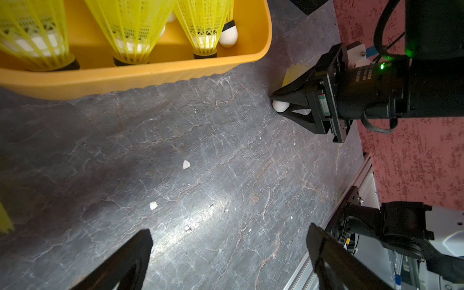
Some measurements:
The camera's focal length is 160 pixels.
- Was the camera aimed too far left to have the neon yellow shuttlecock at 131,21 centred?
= no
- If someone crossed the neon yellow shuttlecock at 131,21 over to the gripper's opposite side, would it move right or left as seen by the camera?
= right
